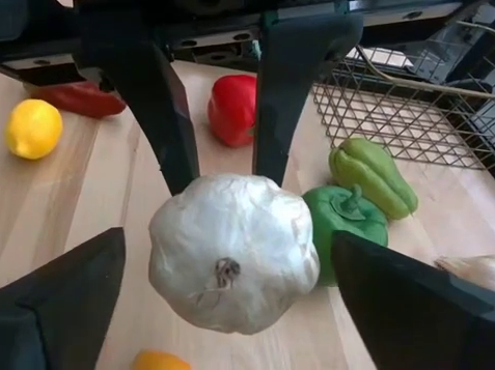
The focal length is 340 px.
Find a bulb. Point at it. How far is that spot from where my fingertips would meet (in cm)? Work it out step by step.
Where the fingertips would meet: pixel (232, 242), depth ~ 10.9 cm
Bulb: pixel (235, 251), depth ~ 8.4 cm
Ahead = object depth - fingertip depth = 8.4 - 10.9 = -2.5 cm
Right of the fingertips ~ -0.2 cm
Down from the fingertips ~ -0.2 cm
Distance = sqrt(ahead**2 + right**2 + down**2) = sqrt((-2.5)**2 + (-0.2)**2 + (-0.2)**2) = 2.5 cm
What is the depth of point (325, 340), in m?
0.273
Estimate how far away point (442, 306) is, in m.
0.064
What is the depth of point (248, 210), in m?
0.087
